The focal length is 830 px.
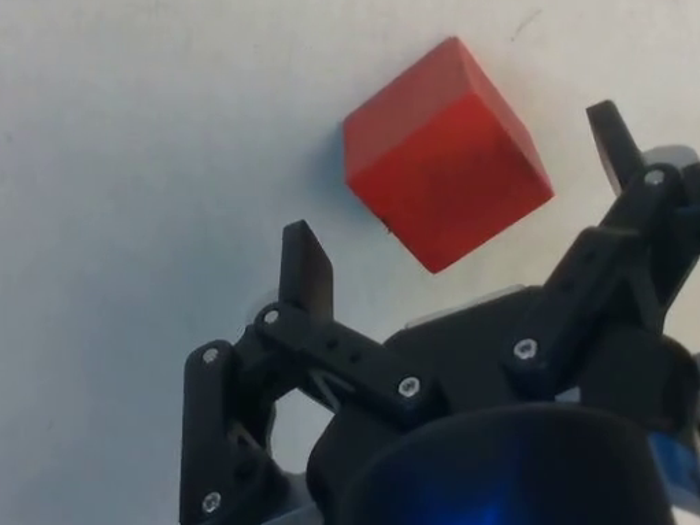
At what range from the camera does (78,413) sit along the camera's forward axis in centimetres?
38.8

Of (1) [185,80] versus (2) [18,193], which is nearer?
(1) [185,80]

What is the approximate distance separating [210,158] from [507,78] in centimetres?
11.3

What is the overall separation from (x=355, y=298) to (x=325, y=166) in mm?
62

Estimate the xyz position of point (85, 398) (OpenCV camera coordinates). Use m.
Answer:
(-0.122, 0.063, 0.383)

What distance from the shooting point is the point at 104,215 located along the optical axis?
1.084ft

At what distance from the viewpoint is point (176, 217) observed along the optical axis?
13.02 inches

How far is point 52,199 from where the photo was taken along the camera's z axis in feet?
1.07

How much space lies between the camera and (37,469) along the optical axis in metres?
0.41

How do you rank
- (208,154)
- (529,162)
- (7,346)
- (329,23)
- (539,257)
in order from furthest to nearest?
(7,346), (539,257), (208,154), (329,23), (529,162)

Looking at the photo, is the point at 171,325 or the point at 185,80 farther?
the point at 171,325

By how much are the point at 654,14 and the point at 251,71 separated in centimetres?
13.9

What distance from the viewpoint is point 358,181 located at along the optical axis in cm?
26.6

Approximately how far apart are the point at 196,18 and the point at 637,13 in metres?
0.15

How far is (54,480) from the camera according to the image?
0.41m

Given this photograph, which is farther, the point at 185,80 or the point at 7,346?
the point at 7,346

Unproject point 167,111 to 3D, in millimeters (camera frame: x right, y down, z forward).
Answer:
(-66, -55, 307)

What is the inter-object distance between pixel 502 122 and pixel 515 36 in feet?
0.17

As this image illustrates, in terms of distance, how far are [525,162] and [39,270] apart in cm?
20.3

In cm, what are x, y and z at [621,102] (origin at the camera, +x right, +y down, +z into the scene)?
(9.8, -5.8, 30.6)

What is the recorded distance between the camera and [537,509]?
0.11 metres

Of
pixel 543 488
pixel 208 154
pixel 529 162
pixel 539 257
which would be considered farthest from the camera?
pixel 539 257

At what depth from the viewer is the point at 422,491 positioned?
11.6cm
